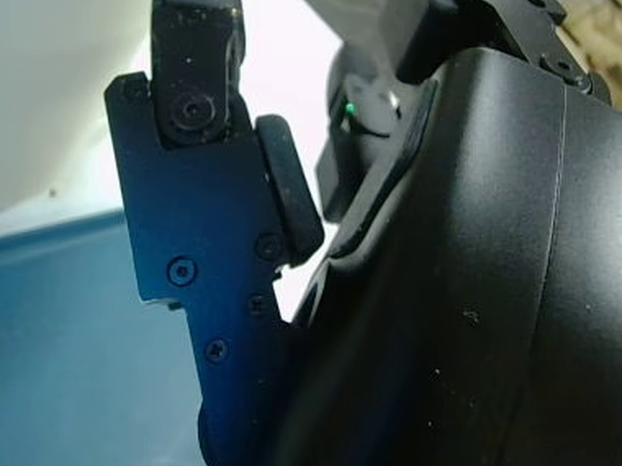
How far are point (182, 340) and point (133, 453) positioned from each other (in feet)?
0.187

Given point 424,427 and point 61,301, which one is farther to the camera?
point 61,301

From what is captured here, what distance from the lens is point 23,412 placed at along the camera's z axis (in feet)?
0.689

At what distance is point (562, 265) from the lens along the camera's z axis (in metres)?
0.062

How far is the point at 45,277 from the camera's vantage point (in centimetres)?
23.8

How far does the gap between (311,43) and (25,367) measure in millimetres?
410

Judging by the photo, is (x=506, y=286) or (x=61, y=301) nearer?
(x=506, y=286)

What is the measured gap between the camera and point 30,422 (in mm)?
210

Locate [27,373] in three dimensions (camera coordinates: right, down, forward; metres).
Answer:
(-0.120, 0.059, 0.217)

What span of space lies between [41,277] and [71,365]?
4.4cm

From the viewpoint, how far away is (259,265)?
7.6 cm

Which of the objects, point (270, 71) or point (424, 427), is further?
point (270, 71)

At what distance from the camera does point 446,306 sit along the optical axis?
2.26 inches

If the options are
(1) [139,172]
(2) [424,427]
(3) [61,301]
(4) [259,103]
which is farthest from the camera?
(4) [259,103]

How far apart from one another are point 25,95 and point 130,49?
42 millimetres

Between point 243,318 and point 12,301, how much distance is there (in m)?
0.195

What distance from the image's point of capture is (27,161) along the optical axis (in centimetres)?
21.1

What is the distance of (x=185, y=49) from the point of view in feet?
0.255

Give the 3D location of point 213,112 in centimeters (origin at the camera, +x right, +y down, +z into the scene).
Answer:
(-1.6, -2.0, 7.8)

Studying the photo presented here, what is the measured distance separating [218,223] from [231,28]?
3.3 centimetres

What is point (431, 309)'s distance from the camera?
0.057 m

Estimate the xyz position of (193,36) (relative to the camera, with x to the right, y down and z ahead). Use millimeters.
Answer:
(-19, -32, 78)

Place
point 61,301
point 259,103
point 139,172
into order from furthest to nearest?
point 259,103 → point 61,301 → point 139,172
